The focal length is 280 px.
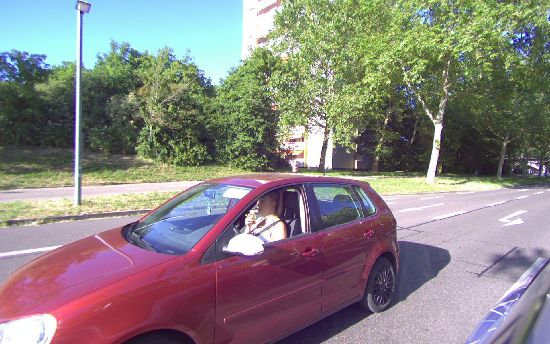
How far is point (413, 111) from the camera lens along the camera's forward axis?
41.4 meters

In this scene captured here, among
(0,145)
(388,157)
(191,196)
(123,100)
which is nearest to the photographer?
(191,196)

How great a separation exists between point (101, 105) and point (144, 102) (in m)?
2.99

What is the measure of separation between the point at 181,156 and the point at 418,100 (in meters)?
22.4

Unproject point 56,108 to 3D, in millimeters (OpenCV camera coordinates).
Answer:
(-13913, -3717, 18370)

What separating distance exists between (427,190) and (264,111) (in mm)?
13134

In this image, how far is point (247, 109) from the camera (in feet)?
74.3

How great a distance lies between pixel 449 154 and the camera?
43.2m

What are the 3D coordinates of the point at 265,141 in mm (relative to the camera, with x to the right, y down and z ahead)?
(-459, -2215, 23799)

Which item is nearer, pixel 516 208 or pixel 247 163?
pixel 516 208

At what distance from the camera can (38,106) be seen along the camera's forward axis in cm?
1775

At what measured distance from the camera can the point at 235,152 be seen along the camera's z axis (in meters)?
22.2

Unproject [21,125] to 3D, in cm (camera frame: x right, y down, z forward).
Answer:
(-1474, -246, 1677)

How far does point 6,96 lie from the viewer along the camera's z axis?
16033 mm

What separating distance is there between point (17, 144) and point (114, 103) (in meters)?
5.77

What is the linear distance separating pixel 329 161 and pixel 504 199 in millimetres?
30487

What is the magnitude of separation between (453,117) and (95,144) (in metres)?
47.0

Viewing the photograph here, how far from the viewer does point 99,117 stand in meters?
19.4

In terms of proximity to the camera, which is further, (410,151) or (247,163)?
(410,151)

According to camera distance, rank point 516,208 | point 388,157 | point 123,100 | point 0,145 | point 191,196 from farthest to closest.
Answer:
point 388,157 → point 123,100 → point 0,145 → point 516,208 → point 191,196

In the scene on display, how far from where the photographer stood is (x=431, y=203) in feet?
42.7

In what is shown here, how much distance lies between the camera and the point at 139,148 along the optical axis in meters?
18.7

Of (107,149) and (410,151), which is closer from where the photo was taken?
(107,149)
